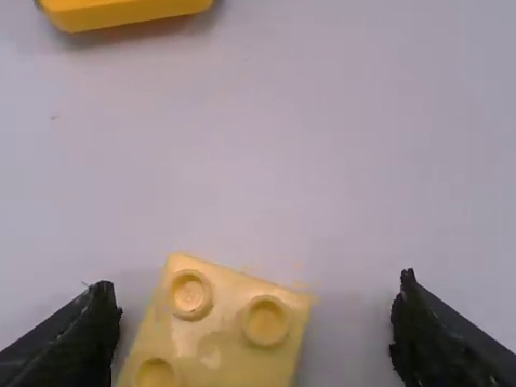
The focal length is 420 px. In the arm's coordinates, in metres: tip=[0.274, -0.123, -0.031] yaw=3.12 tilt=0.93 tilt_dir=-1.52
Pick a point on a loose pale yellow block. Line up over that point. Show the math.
Loose pale yellow block: at (214, 338)
Spot straight below the gripper: (252, 306)
Gap right in the image ≈ -0.007 m
Gap up in the image ≈ -0.007 m
Image right, in the arm's axes = (cos(yaw), sin(yaw)) = (cos(3.12), sin(3.12)) = (-1.000, 0.022)
Image up, in the arm's axes = (-sin(yaw), cos(yaw)) = (-0.022, -1.000)
Move = gap right * image right + gap up * image up = -0.007 * (-1.000, 0.022) + (-0.007) * (-0.022, -1.000) = (0.007, 0.007) m
New position = tip + move = (0.274, -0.123) + (0.007, 0.007) = (0.281, -0.116) m
Length of the move = sqrt(0.007^2 + 0.007^2) = 0.010 m
Lined up already (within 0.02 m)? 0.010 < 0.02, so yes
